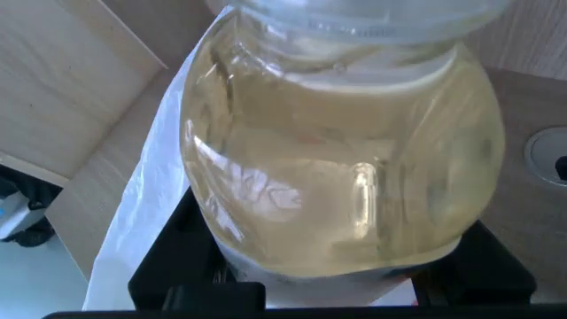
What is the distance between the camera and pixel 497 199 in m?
0.237

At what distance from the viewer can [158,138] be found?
209mm

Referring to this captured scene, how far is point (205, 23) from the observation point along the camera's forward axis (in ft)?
1.758

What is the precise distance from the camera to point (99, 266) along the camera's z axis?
208mm
